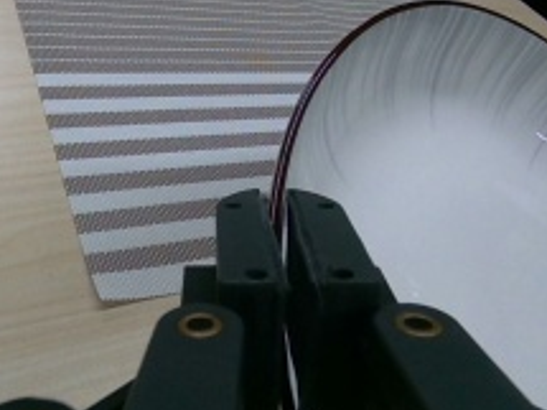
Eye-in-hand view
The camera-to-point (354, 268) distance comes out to 0.08 m.
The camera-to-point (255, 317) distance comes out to 0.08 m.
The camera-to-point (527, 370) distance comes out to 0.18 m.
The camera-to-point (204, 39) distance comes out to 0.37 m.
